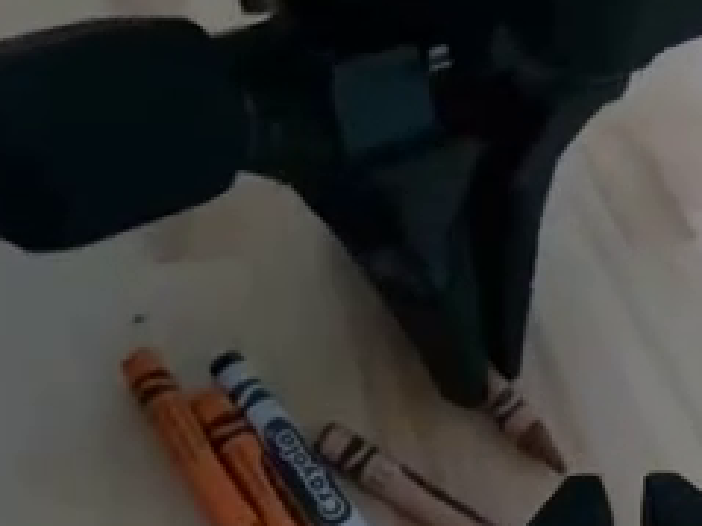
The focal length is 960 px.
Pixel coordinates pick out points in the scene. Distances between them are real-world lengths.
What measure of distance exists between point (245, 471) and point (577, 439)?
0.082 meters

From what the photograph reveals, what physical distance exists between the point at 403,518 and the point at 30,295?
0.334 ft

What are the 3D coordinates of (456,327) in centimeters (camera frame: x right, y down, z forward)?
(2.5, 1.5, 22.7)

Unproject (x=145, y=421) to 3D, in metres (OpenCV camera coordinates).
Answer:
(-0.044, 0.036, 0.221)

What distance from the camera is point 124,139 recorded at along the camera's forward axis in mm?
162

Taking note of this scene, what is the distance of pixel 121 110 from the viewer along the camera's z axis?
0.527 ft

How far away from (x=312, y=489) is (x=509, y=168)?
0.084 meters

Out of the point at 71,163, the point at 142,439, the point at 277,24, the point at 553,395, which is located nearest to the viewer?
the point at 71,163

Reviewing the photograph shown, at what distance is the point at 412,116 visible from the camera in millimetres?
200

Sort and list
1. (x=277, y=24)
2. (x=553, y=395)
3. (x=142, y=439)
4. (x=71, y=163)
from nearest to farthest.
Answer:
(x=71, y=163), (x=277, y=24), (x=142, y=439), (x=553, y=395)

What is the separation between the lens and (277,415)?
0.710 feet

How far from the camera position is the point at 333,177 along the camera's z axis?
0.199m

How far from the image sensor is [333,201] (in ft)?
0.673

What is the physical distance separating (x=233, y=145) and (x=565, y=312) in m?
0.121

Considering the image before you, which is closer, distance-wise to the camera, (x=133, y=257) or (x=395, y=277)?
(x=395, y=277)

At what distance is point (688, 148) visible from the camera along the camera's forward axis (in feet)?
1.043

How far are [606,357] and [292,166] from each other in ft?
0.348

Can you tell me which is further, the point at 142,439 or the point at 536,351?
the point at 536,351

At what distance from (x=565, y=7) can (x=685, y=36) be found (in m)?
0.025

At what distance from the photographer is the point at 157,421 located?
21.6 cm

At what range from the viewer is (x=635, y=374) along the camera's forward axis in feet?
0.812

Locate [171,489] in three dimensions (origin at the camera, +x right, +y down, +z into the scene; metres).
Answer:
(-0.037, 0.048, 0.210)

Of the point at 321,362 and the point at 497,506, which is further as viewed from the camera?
the point at 321,362
